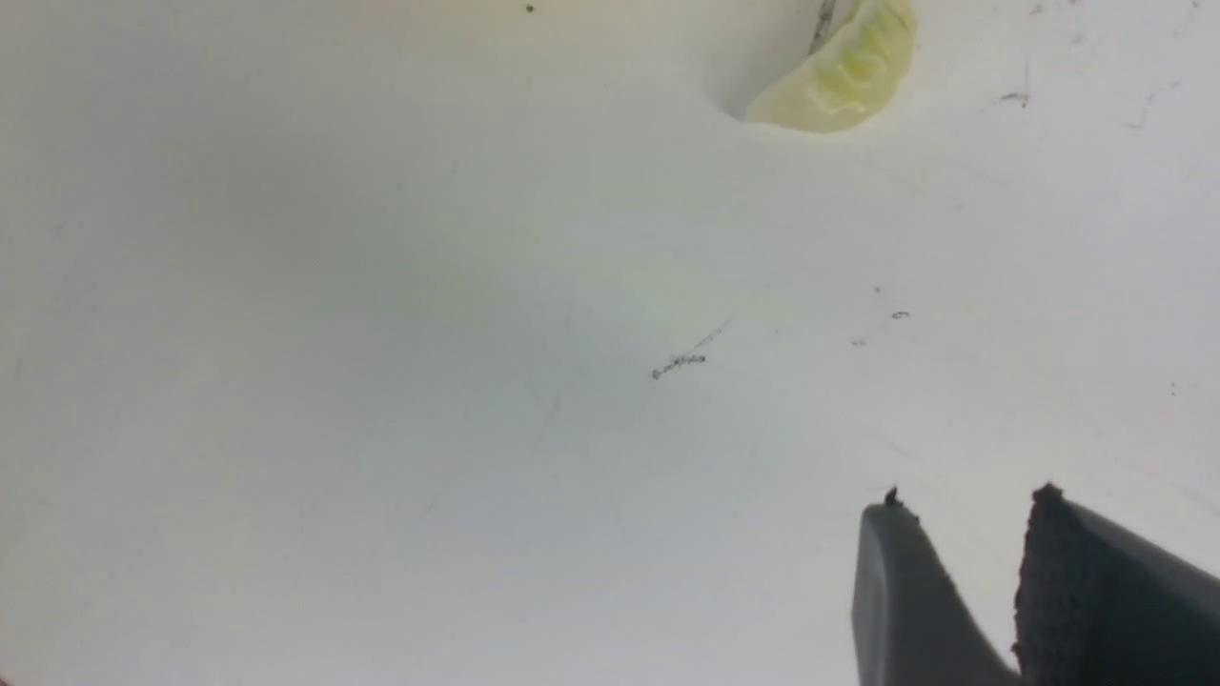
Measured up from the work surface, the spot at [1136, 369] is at 0.0in.
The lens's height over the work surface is 9.5in.
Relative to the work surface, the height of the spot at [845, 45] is 0.9in.
